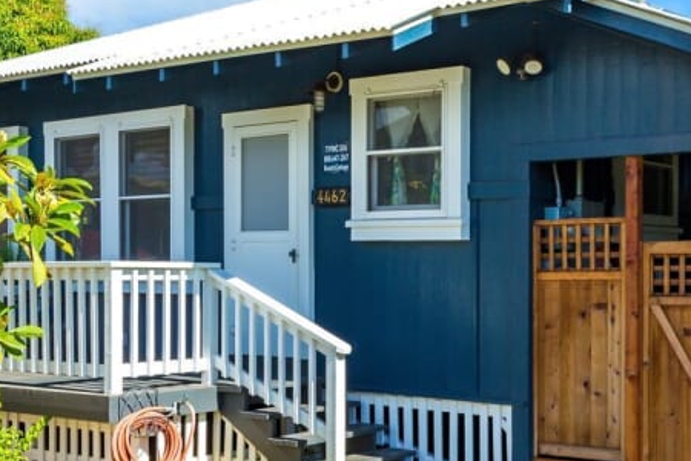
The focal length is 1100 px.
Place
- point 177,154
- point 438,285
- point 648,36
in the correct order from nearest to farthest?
point 648,36 → point 438,285 → point 177,154

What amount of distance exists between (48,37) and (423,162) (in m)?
19.4

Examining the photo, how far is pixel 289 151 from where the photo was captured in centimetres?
942

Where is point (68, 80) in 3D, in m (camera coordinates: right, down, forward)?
(-2.42, -1.30, 10.19)

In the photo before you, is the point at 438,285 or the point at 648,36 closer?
the point at 648,36

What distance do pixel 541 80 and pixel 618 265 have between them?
57.0 inches

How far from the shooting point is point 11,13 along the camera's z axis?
25425mm

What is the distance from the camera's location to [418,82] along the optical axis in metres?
8.53

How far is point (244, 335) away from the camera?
9.62 metres

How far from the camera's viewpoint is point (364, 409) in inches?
348

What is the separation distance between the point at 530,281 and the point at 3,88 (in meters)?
6.09

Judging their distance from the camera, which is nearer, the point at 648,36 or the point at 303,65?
the point at 648,36

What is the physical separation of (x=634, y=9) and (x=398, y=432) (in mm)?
3690

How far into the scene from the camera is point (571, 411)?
7643mm

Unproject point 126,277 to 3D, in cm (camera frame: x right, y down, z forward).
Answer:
(-156, 35, 815)

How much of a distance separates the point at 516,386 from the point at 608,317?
902 millimetres

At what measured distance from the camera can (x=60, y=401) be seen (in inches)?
320

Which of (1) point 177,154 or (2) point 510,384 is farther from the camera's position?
(1) point 177,154

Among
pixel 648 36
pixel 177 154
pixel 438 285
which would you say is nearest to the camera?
pixel 648 36

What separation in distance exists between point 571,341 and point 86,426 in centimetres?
366

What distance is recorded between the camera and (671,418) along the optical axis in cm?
714

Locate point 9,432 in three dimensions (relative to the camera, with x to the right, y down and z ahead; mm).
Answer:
(-2415, 1475, 8196)

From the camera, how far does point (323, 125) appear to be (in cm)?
922
